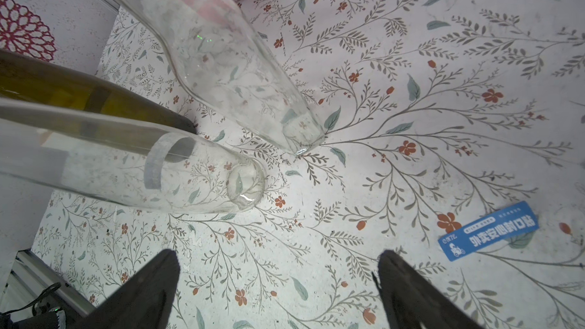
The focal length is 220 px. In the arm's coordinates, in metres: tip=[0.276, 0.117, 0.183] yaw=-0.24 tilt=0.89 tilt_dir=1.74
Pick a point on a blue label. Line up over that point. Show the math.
Blue label: pixel (488, 231)
Going straight down, the gripper lands at: (348, 238)
Error right in the image ~ 0.124 m
Error up in the image ~ 0.010 m
Image right, in the arm's axes = (cos(yaw), sin(yaw)) = (cos(-0.24), sin(-0.24)) = (0.971, -0.238)
Image up, in the arm's axes = (-sin(yaw), cos(yaw)) = (0.238, 0.971)
Move = error right * image right + error up * image up = 0.124 * (0.971, -0.238) + 0.010 * (0.238, 0.971) = (0.123, -0.020) m
Goal = tip + move = (0.276, 0.117) + (0.123, -0.020) = (0.399, 0.097) m
Length of the move = sqrt(0.123**2 + (-0.020)**2) = 0.125 m
Already lined up (within 0.02 m)? 0.125 >= 0.02, so no
